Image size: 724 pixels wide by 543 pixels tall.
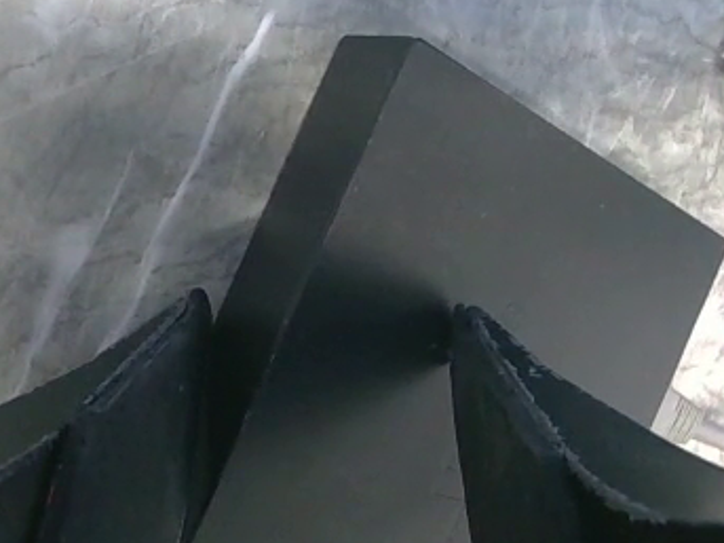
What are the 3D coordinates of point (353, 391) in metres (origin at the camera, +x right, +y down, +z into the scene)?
(-0.001, 0.021, 0.145)

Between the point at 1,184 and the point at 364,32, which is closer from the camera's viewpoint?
the point at 1,184

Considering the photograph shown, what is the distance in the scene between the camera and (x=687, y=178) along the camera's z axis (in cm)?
21.3

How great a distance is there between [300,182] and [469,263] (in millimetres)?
34

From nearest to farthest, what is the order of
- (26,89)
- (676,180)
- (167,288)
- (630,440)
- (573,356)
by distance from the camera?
1. (630,440)
2. (26,89)
3. (167,288)
4. (573,356)
5. (676,180)

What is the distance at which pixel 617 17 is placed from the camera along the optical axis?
0.19 m

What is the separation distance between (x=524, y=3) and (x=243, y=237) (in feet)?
0.26

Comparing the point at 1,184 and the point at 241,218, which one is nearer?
the point at 1,184

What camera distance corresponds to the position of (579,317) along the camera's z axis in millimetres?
170

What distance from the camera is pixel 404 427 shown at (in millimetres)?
153

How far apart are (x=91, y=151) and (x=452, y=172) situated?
0.06 meters

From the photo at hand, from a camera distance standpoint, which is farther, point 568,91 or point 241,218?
point 568,91

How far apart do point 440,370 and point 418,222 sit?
0.03m

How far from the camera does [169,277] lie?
14.9 centimetres

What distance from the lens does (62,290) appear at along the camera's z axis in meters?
0.14

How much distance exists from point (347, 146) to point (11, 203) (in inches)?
2.18

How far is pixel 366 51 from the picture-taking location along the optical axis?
0.14 m

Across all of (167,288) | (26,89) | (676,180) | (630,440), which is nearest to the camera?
(630,440)

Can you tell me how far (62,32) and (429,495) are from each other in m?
0.11

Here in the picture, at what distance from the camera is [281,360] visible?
0.446ft

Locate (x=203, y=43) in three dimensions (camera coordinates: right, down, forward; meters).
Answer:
(-0.028, -0.040, 0.142)

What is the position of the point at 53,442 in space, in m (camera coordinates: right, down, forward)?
(-0.031, 0.017, 0.084)

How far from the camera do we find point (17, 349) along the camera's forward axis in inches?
5.48
